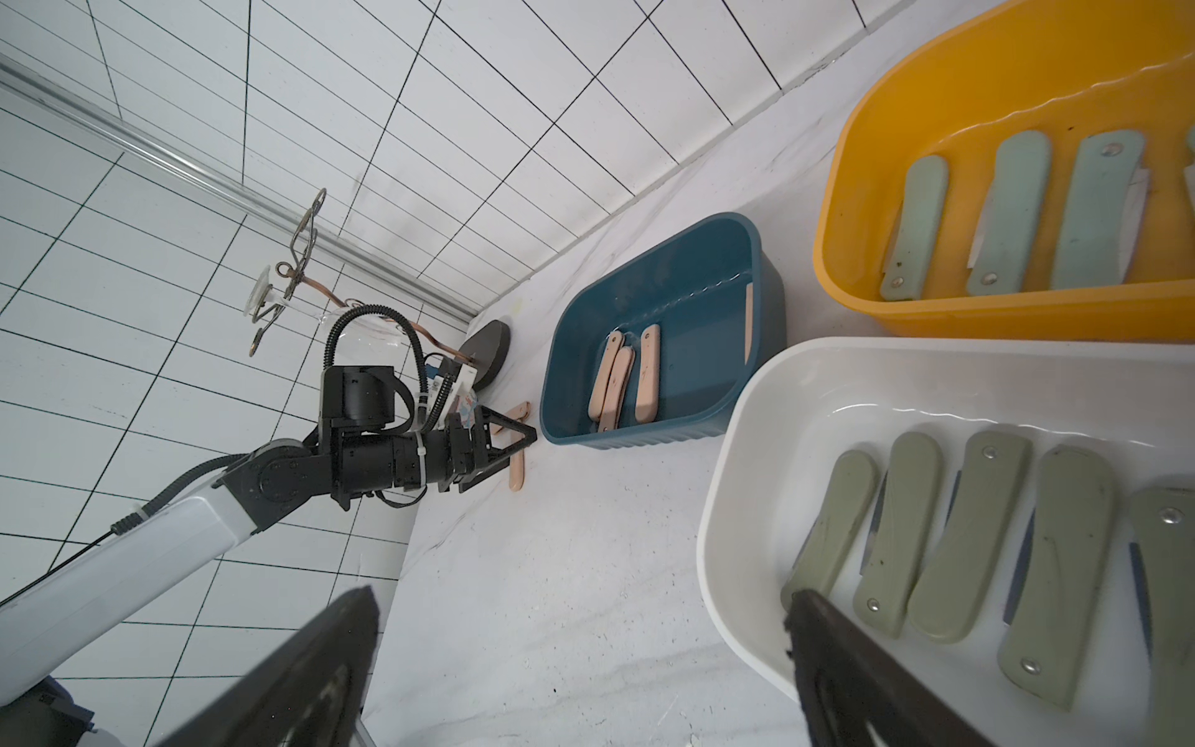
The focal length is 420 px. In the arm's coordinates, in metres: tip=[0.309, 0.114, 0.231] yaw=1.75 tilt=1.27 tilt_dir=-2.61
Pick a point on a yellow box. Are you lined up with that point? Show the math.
Yellow box: at (1068, 68)
Spot straight below the gripper: (897, 671)
Gap right in the image ≈ 0.187 m
Gap up in the image ≈ 0.243 m
Image right, in the arm's axes = (cos(yaw), sin(yaw)) = (cos(1.75), sin(1.75)) = (-0.178, 0.984)
Image up, in the arm's axes = (-sin(yaw), cos(yaw)) = (-0.984, -0.178)
Move = gap right × image right + gap up × image up = 0.187 × (-0.178, 0.984) + 0.243 × (-0.984, -0.178) = (-0.272, 0.141) m
New position = tip + move = (0.309, 0.114) + (-0.272, 0.141) = (0.037, 0.255) m
Length of the move = √((-0.272)² + 0.141²) = 0.306 m
Lined up (within 0.02 m)? 0.306 ≥ 0.02, so no
